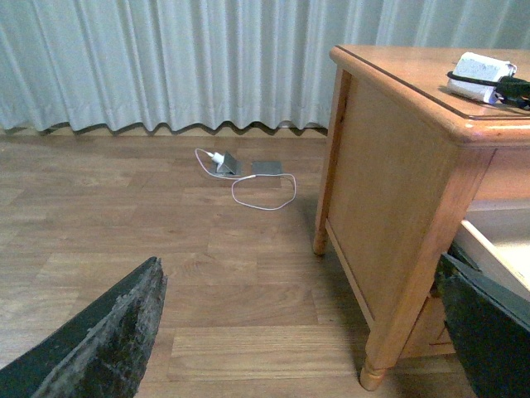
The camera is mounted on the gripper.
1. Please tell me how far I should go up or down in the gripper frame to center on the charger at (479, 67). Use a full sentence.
The up/down move of the end effector in its own frame that lines it up with the charger at (479, 67) is 2.4 cm up.
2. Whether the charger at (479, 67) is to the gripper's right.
yes
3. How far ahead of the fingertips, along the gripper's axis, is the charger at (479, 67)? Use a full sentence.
To be level with the charger at (479, 67), the gripper must still advance 26.8 cm.
